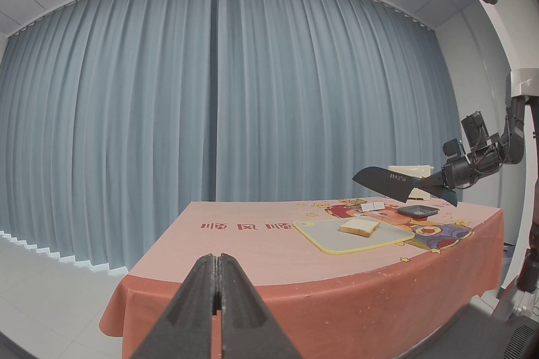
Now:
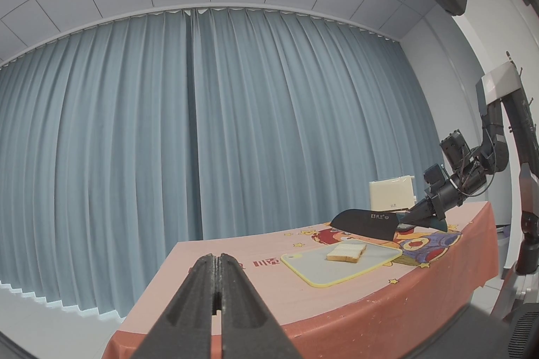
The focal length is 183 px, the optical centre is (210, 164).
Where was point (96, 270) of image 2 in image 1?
[109, 226]
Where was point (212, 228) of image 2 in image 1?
[226, 192]
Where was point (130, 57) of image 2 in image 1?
[151, 18]
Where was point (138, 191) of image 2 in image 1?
[155, 152]
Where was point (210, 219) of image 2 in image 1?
[224, 183]
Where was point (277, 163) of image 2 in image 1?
[296, 135]
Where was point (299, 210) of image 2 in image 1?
[313, 184]
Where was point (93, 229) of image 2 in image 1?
[109, 187]
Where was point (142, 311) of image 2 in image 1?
[154, 258]
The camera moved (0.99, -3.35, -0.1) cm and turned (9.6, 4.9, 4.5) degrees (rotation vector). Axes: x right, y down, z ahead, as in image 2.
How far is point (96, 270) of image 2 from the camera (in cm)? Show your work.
In image 1: (109, 226)
Lens distortion: too large to triangulate
Estimated depth ≈ 112.5 cm
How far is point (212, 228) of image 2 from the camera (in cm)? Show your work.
In image 1: (226, 192)
Lens distortion: small
With the camera's turn undone = (226, 192) rotated by (-9.6, -4.9, -4.5) degrees = (214, 224)
Shift in y = 224 − 228 = -4 px, too small to triangulate
Estimated depth ≈ 120.3 cm
